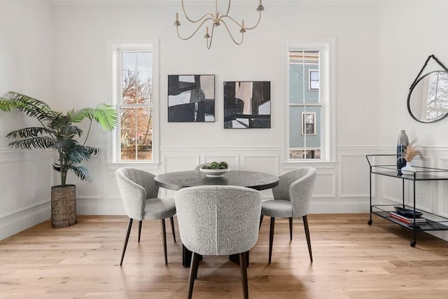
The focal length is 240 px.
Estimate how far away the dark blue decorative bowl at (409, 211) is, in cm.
271.0
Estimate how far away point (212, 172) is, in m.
2.197
